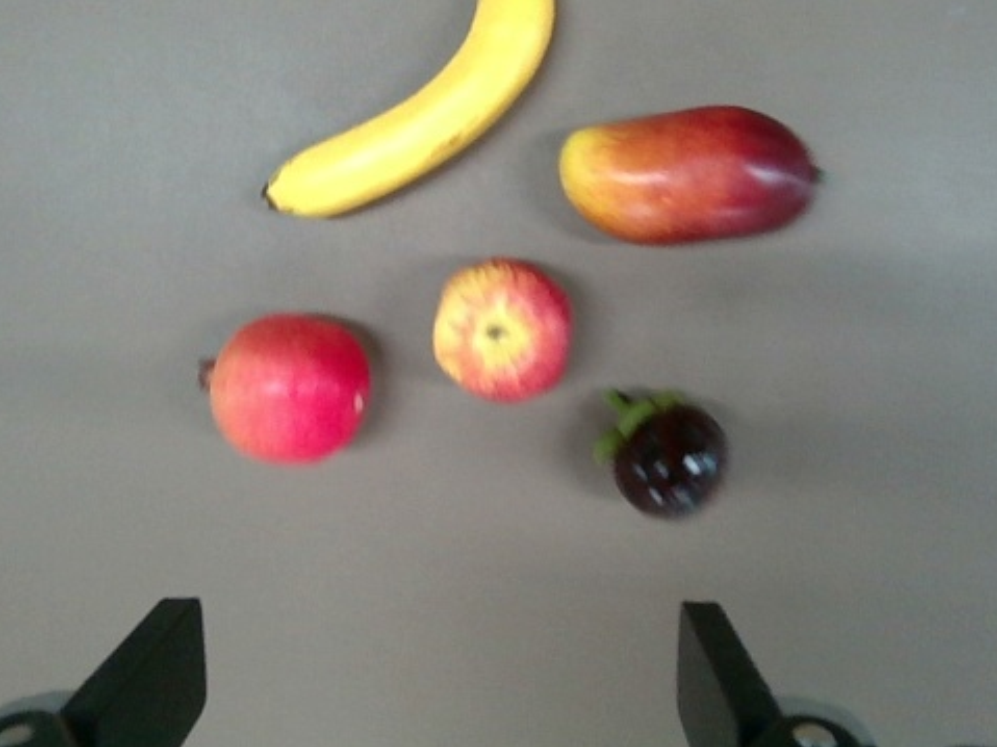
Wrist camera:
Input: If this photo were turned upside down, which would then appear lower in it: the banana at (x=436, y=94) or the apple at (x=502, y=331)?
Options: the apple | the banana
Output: the banana
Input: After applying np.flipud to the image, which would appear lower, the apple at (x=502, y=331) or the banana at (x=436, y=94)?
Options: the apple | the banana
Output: the banana
